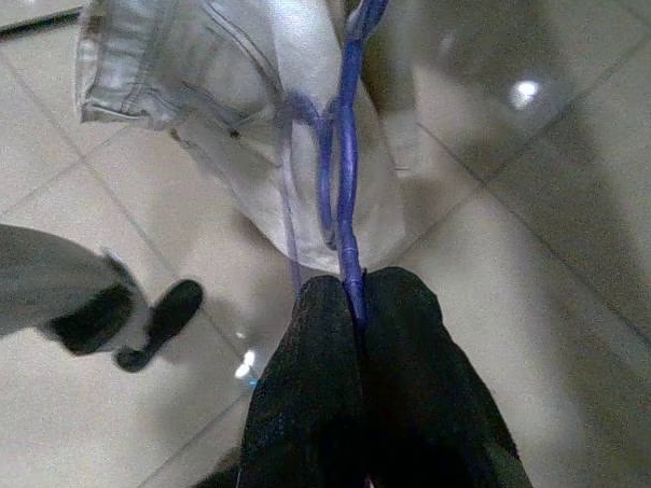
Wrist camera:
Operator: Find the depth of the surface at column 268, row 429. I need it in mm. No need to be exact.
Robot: 60 mm.
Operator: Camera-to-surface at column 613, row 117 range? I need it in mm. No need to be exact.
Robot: 933 mm.
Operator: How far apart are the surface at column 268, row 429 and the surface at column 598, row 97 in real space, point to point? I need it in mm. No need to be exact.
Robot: 1120 mm.
